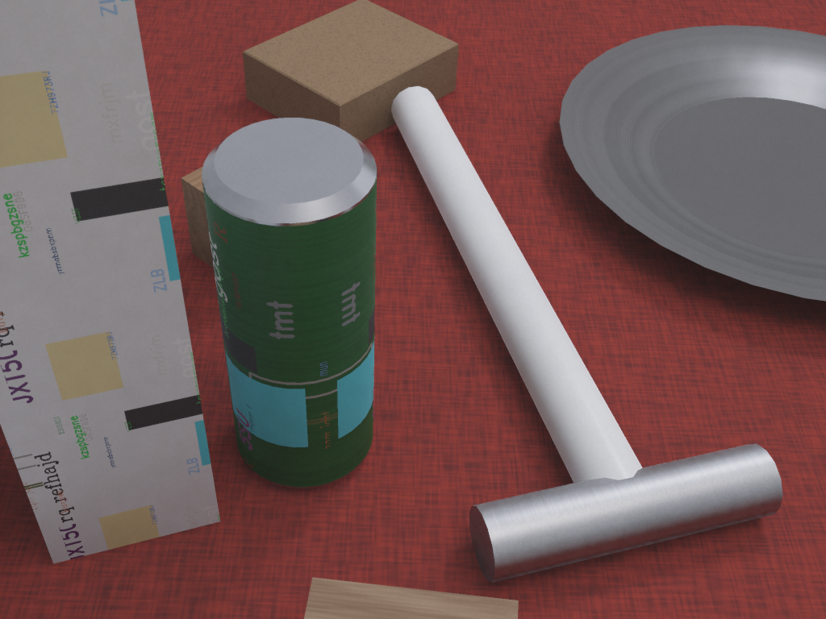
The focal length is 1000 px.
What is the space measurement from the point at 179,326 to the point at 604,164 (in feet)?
0.934

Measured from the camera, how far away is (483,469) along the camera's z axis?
1.272 ft

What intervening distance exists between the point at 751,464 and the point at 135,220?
0.232 m

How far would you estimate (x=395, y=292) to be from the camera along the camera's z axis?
45.9 centimetres

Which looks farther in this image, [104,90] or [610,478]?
[610,478]

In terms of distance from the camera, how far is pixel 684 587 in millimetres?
353

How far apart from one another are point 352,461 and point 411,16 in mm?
373

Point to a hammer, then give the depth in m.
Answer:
(568, 402), 0.382 m

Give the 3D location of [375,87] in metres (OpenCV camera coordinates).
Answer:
(-0.020, -0.118, 0.530)

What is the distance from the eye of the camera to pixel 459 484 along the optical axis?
0.382 m

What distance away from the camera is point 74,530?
1.121ft

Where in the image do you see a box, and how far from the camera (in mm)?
[348, 68], 542 mm

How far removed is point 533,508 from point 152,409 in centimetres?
13.2

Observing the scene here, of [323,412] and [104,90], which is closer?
[104,90]

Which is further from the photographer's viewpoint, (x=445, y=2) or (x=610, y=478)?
(x=445, y=2)

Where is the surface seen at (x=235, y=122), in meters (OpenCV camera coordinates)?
(-0.099, -0.104, 0.556)

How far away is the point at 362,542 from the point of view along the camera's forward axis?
362 mm

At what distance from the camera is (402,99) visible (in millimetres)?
537

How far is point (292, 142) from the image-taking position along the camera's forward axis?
30.9 cm
